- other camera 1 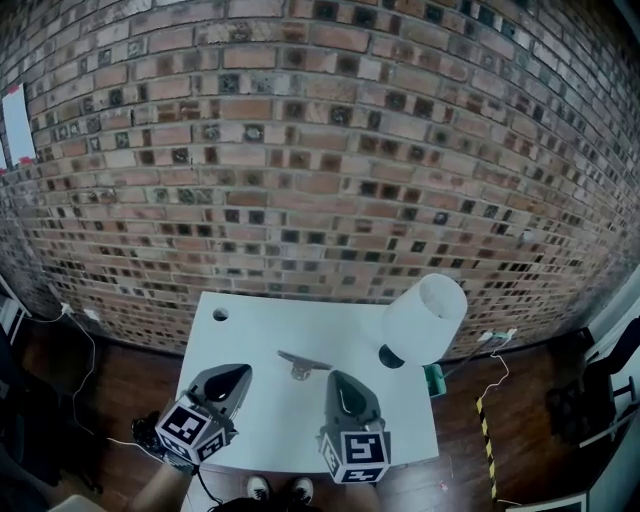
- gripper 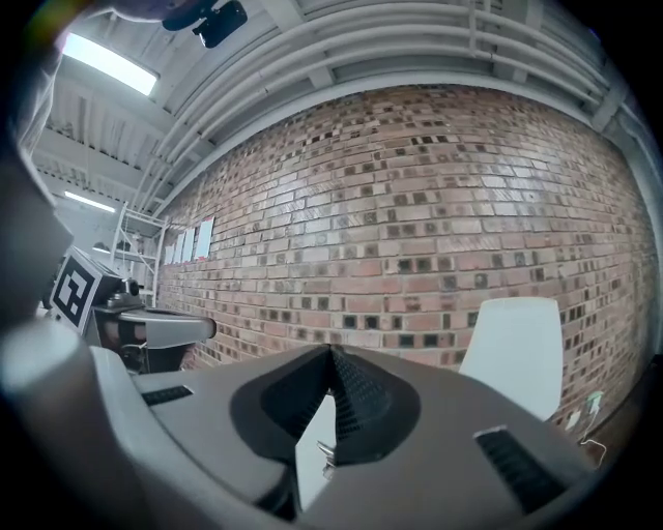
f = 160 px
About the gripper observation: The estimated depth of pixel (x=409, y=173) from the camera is 502 mm.
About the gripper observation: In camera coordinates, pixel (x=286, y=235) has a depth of 644 mm.
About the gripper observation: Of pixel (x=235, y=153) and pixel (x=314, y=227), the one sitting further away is pixel (x=235, y=153).
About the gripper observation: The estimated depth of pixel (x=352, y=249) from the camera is 536 mm.
